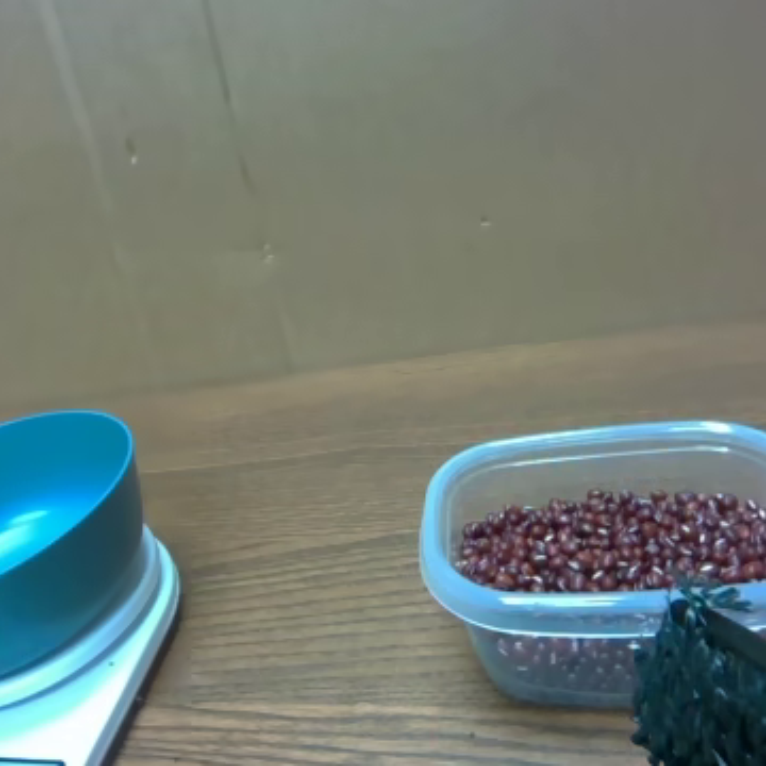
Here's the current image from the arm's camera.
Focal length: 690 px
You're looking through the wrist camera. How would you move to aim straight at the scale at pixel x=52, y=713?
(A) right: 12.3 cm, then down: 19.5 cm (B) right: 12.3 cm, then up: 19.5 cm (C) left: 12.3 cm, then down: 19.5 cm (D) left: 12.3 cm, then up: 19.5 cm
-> (C)
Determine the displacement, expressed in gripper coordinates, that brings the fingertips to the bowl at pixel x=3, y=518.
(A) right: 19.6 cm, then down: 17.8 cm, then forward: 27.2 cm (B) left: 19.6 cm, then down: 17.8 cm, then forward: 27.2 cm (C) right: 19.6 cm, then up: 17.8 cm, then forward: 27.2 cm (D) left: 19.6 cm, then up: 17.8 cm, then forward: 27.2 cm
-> (B)
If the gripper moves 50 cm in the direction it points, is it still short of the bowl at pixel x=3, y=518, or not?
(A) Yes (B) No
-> (B)
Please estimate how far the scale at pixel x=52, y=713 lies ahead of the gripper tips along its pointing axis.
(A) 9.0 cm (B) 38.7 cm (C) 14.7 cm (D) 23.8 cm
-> (C)
